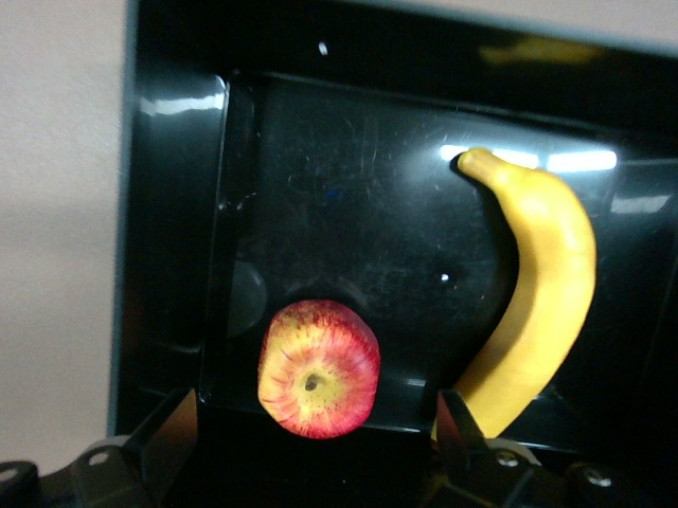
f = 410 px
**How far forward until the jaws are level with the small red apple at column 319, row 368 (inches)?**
About 1.6 in

